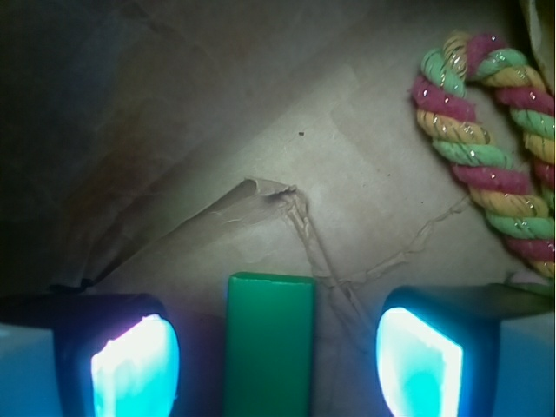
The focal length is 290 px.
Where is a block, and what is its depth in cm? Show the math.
Location: (271, 307)
Edge pixels: (226, 344), (311, 347)
Span in the image = sqrt((311 - 226)^2 + (347 - 344)^2) = 85 px
True span: about 3.0 cm
Depth = focal length * true span / span in the image = 290 * 3.0 / 85 = 10.2 cm
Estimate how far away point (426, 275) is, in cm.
10.5
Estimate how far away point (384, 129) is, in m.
0.11
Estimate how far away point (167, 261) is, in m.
0.12
